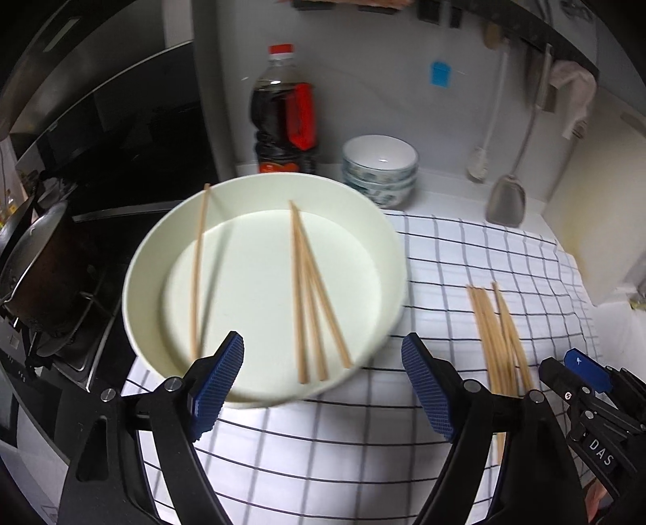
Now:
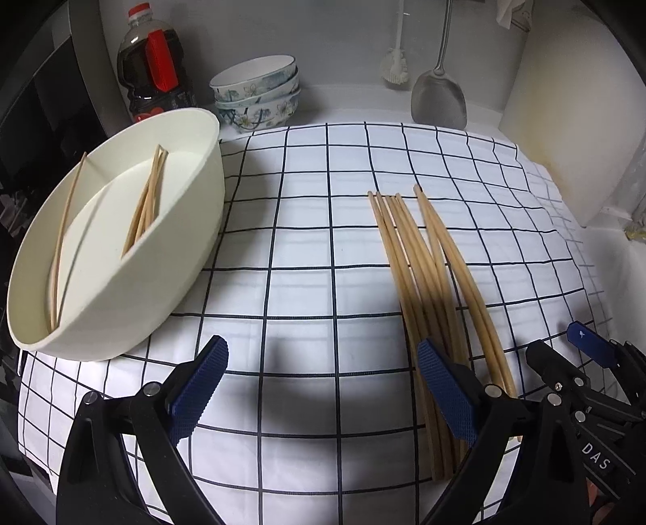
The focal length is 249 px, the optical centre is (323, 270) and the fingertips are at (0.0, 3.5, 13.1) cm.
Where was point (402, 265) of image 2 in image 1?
[488, 341]
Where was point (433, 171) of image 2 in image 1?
[502, 266]
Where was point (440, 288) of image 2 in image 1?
[506, 355]
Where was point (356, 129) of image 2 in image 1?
[454, 226]
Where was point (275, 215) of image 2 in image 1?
[408, 296]
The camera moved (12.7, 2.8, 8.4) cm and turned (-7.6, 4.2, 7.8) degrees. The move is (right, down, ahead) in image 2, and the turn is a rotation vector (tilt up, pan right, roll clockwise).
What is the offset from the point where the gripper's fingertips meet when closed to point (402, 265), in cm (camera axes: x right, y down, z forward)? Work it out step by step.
In image 1: (488, 341)
Lens distortion: too large to triangulate
Depth ≈ 18.1 cm
Right of the camera ≈ 6.0 cm
Down from the camera ≈ -0.3 cm
From the fingertips = (right, down, depth) - fingertips = (6.0, -0.3, 18.1) - (0.0, 3.5, 13.1) = (6.0, -3.8, 5.0) cm
Between the fingers? no
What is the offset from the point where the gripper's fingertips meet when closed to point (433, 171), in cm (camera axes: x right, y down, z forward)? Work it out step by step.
In image 1: (502, 266)
Lens distortion: too large to triangulate
Depth ≈ 24.8 cm
Right of the camera ≈ 12.6 cm
Down from the camera ≈ -11.3 cm
From the fingertips = (right, down, depth) - fingertips = (12.6, -11.3, 24.8) - (0.0, 3.5, 13.1) = (12.6, -14.8, 11.7) cm
Between the fingers? no
